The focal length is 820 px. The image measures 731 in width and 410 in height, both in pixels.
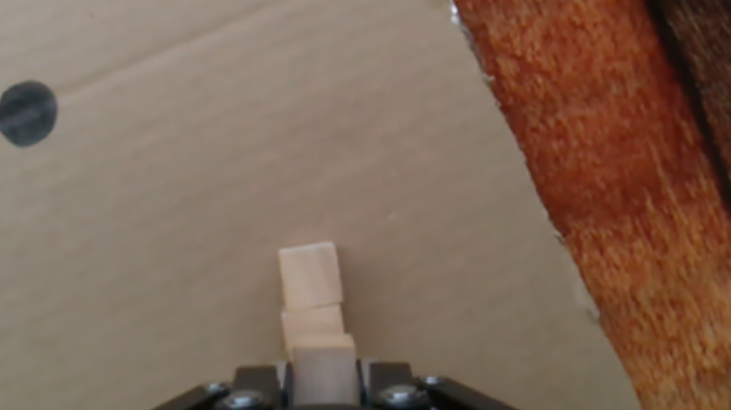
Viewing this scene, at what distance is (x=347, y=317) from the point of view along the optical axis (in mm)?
303

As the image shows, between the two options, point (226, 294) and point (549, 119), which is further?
point (549, 119)

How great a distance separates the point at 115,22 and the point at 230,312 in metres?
0.112

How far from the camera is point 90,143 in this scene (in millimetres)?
289

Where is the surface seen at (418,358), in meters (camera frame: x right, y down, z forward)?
(0.019, 0.056, 0.307)

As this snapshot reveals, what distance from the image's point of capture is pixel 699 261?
32.5 centimetres

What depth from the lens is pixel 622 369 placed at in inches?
12.54

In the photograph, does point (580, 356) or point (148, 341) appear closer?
point (148, 341)

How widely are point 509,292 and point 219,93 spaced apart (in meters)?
0.130

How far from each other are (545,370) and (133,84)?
18.4 centimetres

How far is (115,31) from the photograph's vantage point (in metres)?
0.289

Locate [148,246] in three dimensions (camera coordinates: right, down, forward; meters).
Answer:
(-0.077, 0.015, 0.292)

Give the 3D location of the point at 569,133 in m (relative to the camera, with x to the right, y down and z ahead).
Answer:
(0.078, -0.027, 0.318)

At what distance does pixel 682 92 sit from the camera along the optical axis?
1.058 ft

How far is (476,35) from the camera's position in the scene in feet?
1.028

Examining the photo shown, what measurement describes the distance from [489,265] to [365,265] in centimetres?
4.6

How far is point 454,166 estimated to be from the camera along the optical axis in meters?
0.307

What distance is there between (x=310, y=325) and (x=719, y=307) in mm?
161

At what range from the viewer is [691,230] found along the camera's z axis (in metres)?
0.324

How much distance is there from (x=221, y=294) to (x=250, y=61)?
0.085m

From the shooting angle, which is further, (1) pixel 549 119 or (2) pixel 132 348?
(1) pixel 549 119
